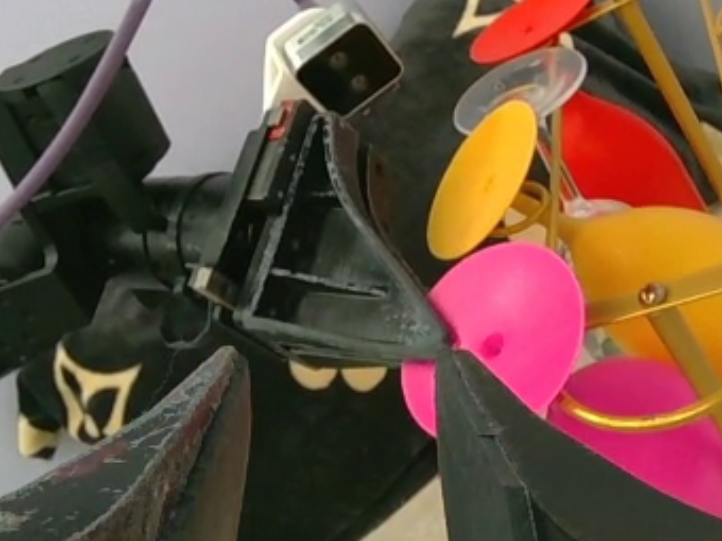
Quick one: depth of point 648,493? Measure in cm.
8.4 cm
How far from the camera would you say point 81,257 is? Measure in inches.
15.5 in
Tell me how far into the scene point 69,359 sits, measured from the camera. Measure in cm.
77.3 cm
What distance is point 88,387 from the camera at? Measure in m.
0.759 m
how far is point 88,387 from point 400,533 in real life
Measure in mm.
310 mm
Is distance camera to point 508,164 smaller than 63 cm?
Yes
